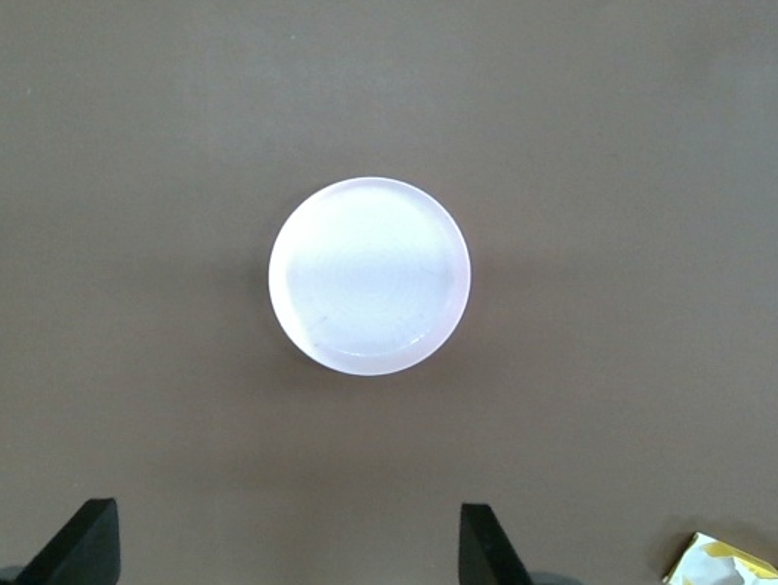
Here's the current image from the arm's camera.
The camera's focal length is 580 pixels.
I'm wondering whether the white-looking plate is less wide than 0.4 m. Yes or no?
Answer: yes
